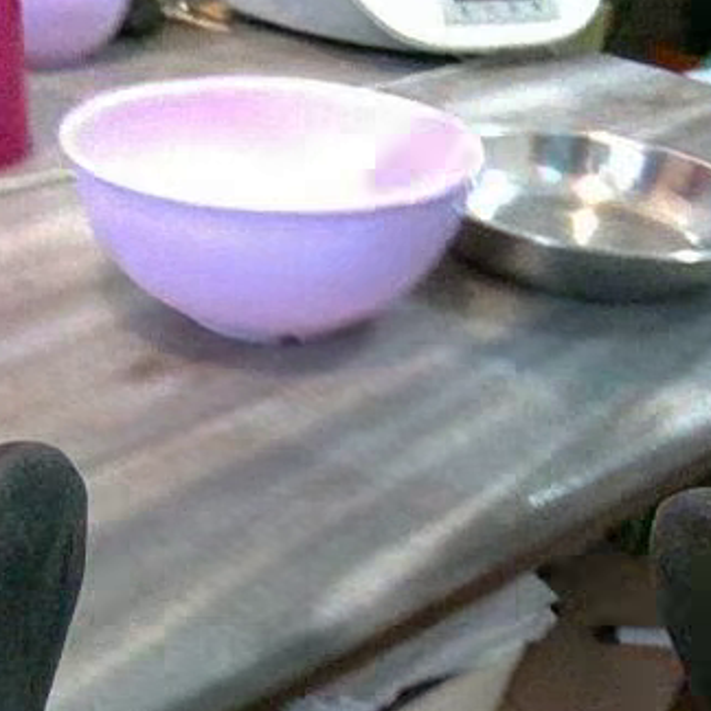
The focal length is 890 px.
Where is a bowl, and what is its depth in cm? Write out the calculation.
Pixel: (249, 246)
Edge pixels: (86, 209), (459, 209)
Size in the image = 459 - 86 = 373 px
Physical size ≈ 11.8 cm
Distance = focal length · physical size / size in the image = 890 · 11.8 / 373 = 28.2 cm
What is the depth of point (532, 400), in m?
0.291
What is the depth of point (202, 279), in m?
0.273
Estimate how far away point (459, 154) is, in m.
0.325
